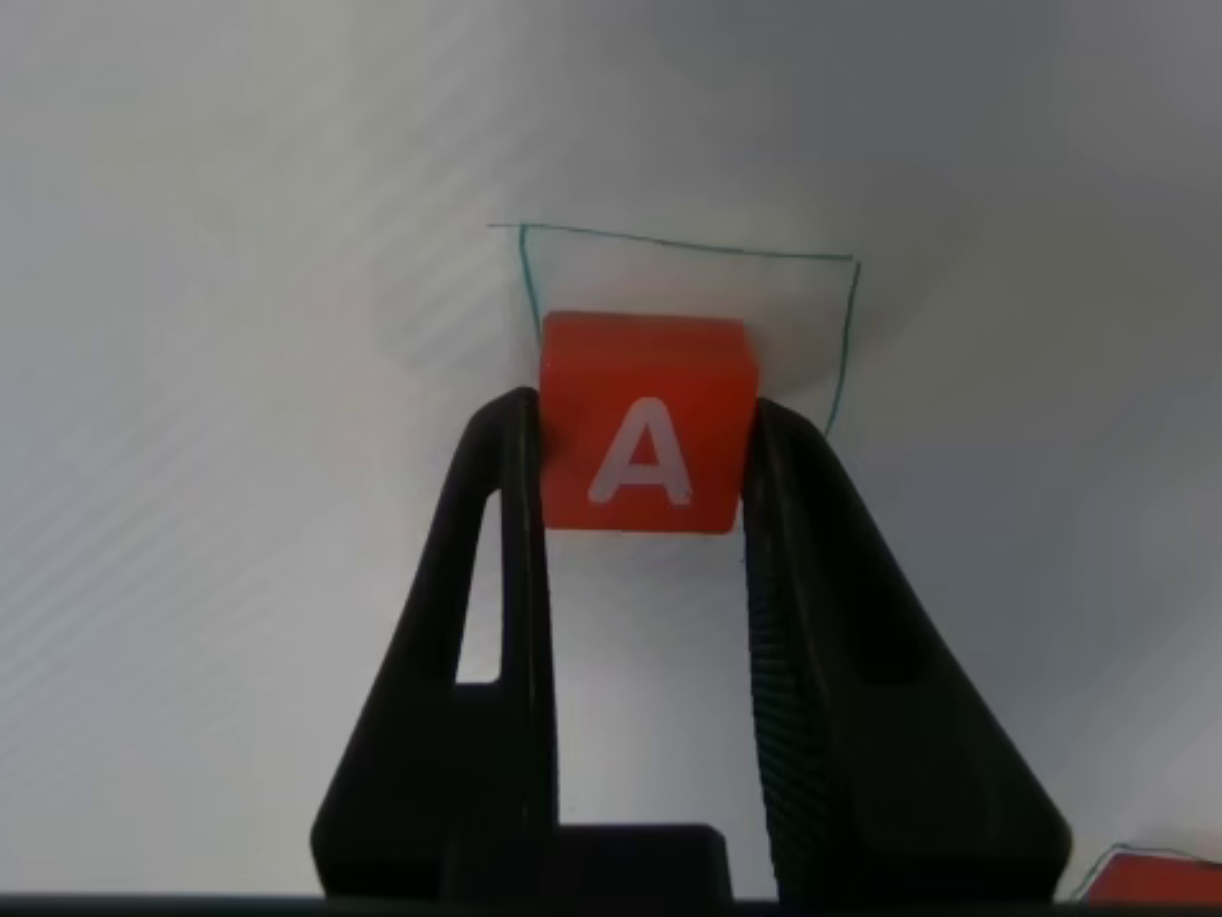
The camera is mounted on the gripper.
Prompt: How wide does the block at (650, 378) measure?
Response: 0.029 m.

